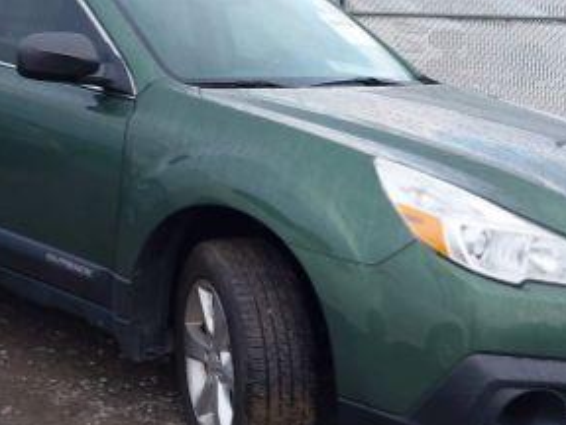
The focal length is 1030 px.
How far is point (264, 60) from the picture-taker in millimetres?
3891

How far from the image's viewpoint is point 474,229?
2.79 metres

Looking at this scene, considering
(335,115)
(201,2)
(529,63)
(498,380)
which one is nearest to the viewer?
(498,380)

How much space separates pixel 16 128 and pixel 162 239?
2.61 ft

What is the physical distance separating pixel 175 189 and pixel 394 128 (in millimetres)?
710

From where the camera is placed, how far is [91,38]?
367 centimetres

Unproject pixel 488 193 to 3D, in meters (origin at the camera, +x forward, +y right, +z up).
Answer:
(2.87, 0.56, 0.05)

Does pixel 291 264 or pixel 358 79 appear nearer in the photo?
pixel 291 264

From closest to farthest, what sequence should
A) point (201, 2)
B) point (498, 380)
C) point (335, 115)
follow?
point (498, 380), point (335, 115), point (201, 2)

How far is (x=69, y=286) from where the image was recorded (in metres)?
3.69

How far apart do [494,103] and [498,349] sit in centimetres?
165

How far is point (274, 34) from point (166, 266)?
3.77 ft

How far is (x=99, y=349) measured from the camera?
14.2ft

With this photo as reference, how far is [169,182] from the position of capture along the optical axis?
10.8 feet

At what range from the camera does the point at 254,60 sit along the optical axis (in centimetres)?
386

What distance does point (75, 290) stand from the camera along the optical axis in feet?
12.0

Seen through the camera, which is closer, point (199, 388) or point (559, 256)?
point (559, 256)

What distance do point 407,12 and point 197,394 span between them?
7.15 meters

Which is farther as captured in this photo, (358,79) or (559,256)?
(358,79)

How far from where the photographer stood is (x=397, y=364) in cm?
280

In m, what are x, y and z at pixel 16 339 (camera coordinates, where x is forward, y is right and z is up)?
(4.37, -1.14, -0.54)

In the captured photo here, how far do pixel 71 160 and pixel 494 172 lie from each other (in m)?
1.49

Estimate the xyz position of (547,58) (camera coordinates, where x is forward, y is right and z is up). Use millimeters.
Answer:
(9680, 2432, 1422)
